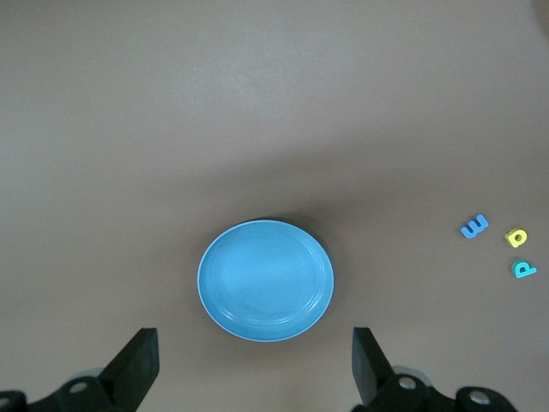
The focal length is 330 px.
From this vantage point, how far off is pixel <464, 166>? around 0.463 meters
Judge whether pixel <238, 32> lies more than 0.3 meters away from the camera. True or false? true
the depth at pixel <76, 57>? around 0.417 meters
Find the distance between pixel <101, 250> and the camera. around 0.489 meters
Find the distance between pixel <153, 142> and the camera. around 0.448 meters
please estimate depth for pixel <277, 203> around 0.474 meters
